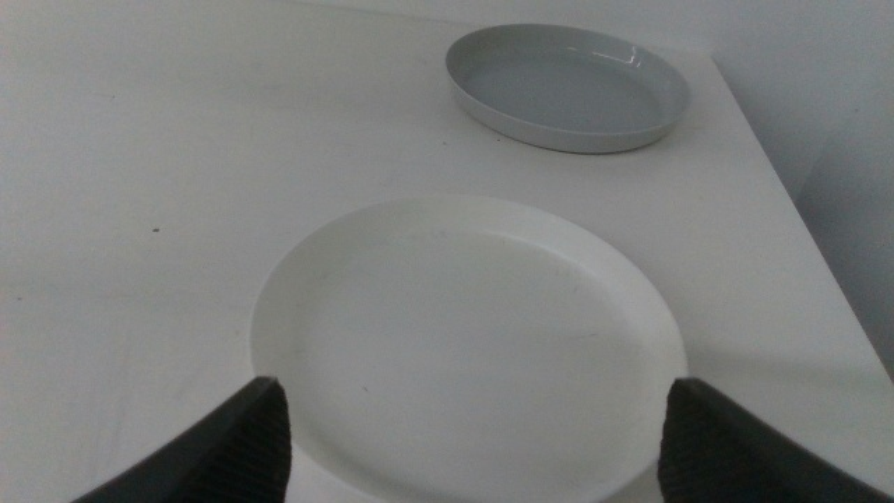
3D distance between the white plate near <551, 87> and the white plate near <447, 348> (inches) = 12
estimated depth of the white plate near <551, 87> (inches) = 20
